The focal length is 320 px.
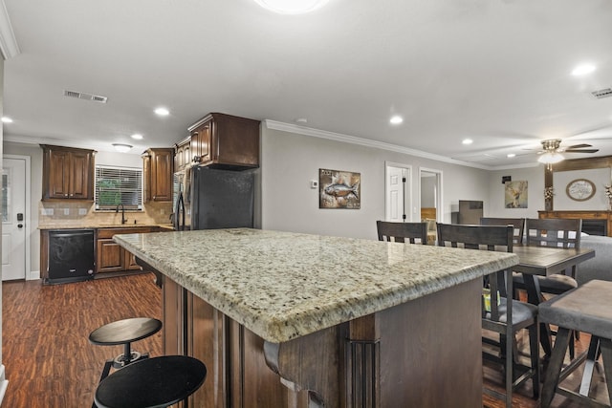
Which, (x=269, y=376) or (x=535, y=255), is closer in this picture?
(x=269, y=376)

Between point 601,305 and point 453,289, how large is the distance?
51.7 inches

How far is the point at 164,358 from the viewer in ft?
3.62

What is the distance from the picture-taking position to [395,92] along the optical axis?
309 centimetres

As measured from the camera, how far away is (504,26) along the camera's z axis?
1.98 metres

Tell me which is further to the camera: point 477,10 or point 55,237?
point 55,237

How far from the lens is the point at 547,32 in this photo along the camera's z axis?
2.05 m

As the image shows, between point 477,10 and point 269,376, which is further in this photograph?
point 477,10

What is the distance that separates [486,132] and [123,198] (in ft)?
20.7

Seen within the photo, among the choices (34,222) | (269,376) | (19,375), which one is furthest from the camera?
(34,222)

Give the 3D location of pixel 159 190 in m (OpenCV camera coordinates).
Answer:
(-2.67, -0.24, 5.88)

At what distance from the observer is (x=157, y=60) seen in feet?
7.93

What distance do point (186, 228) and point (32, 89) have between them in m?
1.96

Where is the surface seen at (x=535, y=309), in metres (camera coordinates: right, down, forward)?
(1.36, 0.62, 1.91)

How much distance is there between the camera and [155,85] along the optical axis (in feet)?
9.47

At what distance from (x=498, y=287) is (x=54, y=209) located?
6.46m

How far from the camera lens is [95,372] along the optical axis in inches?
91.1

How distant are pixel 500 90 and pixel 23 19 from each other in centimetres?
369

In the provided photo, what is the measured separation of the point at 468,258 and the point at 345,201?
392cm

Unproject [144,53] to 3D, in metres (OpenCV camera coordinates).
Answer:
(-1.15, -1.08, 2.30)

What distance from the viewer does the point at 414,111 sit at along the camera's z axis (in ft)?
12.1

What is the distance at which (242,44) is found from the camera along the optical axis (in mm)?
2195

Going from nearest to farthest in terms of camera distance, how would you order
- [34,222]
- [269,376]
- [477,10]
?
[269,376], [477,10], [34,222]
